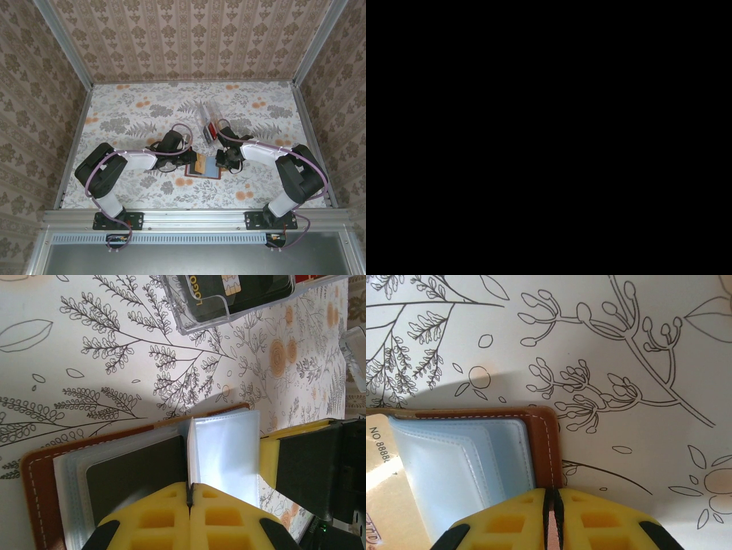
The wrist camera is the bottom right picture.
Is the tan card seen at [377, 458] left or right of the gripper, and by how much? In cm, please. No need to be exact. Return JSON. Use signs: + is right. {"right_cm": -8}
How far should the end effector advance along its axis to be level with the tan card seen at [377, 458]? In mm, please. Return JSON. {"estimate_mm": 14}
